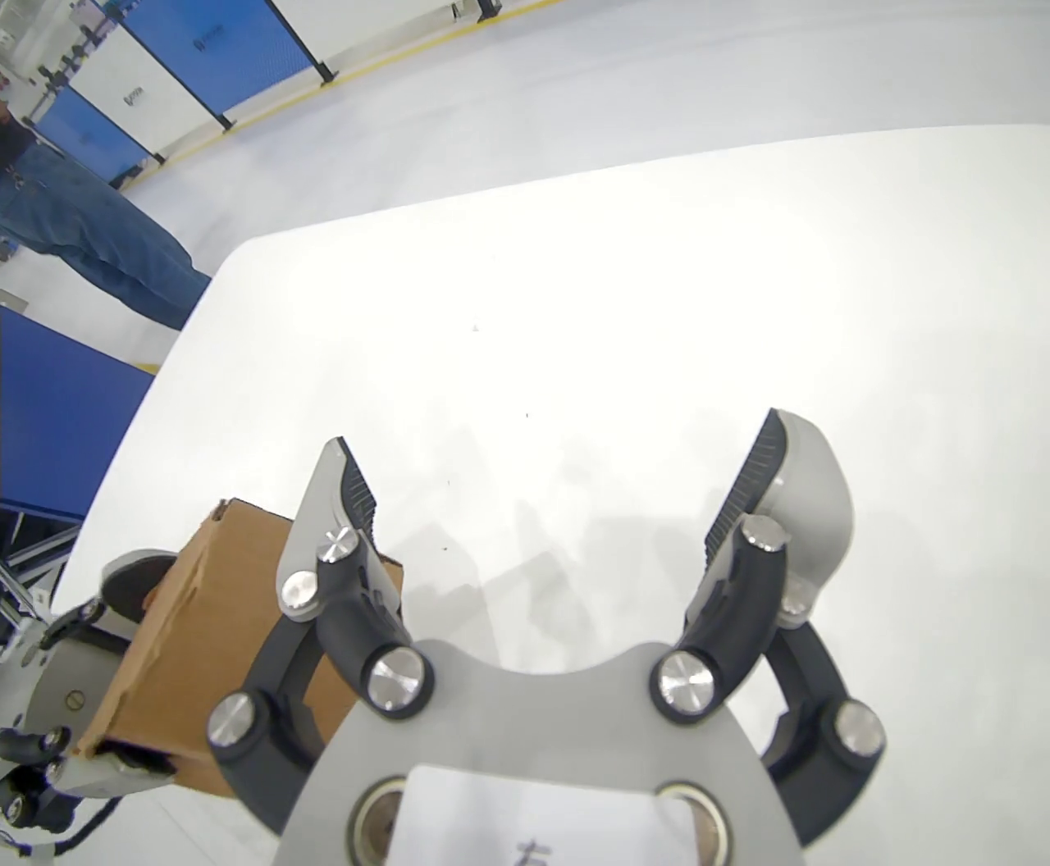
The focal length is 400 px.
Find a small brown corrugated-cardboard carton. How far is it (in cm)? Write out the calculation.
Location: (213, 612)
Edge pixels: (161, 751), (242, 501)
Span in pixels = sqrt((242 - 161)^2 + (751 - 501)^2) = 263 px
True span ≈ 8.3 cm
Depth = focal length * true span / span in pixels = 400 * 8.3 / 263 = 12.6 cm
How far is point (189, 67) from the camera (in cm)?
293.2
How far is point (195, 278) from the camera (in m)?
1.328
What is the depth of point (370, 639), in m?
0.067
